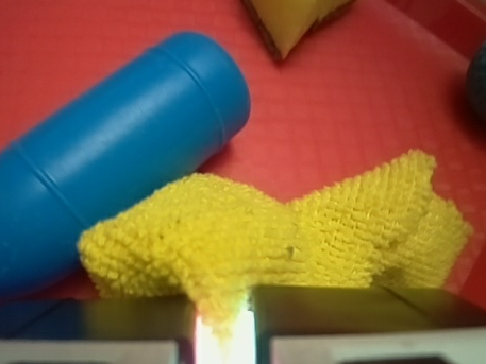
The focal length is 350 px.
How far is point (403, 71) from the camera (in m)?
0.142
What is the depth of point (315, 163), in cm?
12.0
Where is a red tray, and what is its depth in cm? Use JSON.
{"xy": [6, 22], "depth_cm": 12.7}
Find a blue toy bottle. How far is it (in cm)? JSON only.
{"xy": [146, 126], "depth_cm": 8.2}
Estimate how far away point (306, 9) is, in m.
0.116
